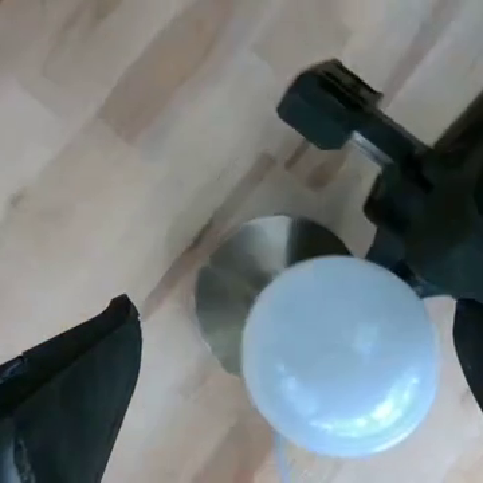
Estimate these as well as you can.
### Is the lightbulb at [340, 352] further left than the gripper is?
no

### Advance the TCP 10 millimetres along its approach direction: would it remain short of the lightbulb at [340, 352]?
yes

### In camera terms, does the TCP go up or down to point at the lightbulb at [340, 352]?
down

